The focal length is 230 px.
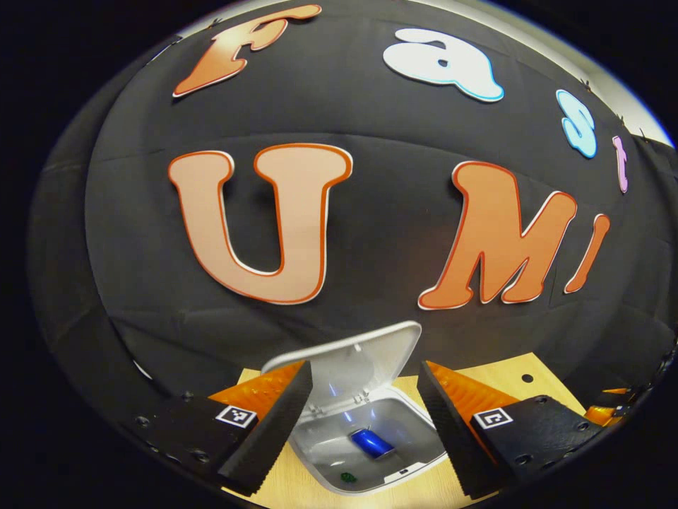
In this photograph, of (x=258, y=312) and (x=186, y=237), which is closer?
(x=186, y=237)

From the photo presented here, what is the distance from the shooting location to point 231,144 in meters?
0.275

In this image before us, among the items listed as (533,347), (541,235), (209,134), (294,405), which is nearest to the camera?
(294,405)

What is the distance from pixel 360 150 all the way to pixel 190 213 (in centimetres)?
29.6

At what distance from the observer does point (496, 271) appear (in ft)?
1.192

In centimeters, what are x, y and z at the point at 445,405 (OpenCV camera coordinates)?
(4.8, 8.1, 7.5)

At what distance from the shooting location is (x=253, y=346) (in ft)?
1.633

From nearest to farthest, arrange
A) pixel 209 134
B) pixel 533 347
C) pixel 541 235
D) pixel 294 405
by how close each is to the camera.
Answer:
pixel 294 405 < pixel 209 134 < pixel 541 235 < pixel 533 347

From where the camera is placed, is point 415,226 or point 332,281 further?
point 332,281

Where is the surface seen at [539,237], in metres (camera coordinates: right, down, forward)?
(0.403, -0.045, 0.327)

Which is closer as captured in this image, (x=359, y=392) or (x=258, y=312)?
(x=359, y=392)

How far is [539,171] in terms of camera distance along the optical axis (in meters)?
0.278

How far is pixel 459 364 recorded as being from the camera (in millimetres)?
557

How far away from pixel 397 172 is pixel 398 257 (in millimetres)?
151

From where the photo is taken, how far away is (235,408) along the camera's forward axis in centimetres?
6.6

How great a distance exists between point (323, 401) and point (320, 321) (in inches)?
7.36

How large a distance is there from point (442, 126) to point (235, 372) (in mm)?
891

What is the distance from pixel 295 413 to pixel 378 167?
1.039 ft

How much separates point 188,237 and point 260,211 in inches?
6.29

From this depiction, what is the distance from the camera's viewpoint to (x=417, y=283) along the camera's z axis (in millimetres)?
378

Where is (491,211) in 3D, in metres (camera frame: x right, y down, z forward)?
(0.247, -0.085, 0.307)

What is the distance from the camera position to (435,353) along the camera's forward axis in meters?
0.503

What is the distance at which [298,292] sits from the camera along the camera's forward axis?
37.4 centimetres
